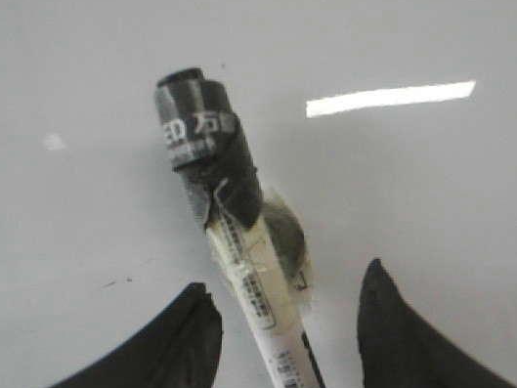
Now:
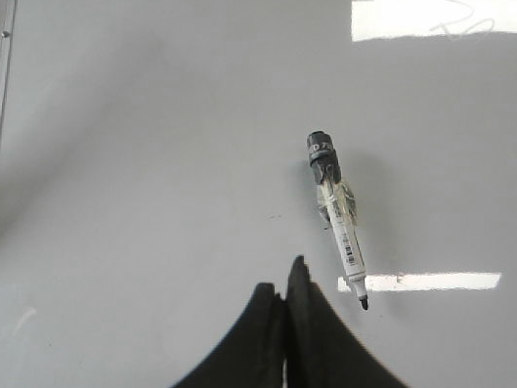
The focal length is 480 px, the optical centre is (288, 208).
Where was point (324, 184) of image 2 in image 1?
[218, 231]
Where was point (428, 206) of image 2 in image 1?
[481, 232]
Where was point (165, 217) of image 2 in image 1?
out of view
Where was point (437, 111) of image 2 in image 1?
out of view
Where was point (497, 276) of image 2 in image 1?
out of view
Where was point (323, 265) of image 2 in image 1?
[240, 383]
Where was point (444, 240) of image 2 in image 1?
[514, 310]
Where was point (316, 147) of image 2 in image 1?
[177, 129]
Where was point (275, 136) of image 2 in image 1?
[83, 68]
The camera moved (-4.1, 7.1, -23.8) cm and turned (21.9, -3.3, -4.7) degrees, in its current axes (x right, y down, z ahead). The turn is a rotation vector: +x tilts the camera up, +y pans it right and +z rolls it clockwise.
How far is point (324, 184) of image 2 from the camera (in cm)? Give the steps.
In image 1: (218, 231)
Lens distortion: small
Corrected for the turn = (218, 231) rotated by (-21.9, 3.3, 4.7) degrees = (231, 422)
Parallax in y = 422 - 184 = 238 px
Pixels from centre = 422 - 208 = 214 px
Depth = (focal length · move down - pixels from centre · move ahead) / parallax = (480 · 7.1 - 214 · (-23.8)) / 238 = (3408 - (-5093.2)) / 238 = 8501.2 / 238 = 35.7 cm
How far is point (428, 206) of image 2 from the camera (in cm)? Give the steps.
In image 1: (481, 232)
Lens distortion: small
Corrected for the turn = (481, 232) rotated by (-21.9, 3.3, 4.7) degrees = (526, 453)
Parallax in y = 453 - 206 = 247 px
Pixels from centre = 453 - 208 = 245 px
Depth = (focal length · move down - pixels from centre · move ahead) / parallax = (480 · 7.1 - 245 · (-23.8)) / 247 = (3408 - (-5831)) / 247 = 9239 / 247 = 37.4 cm
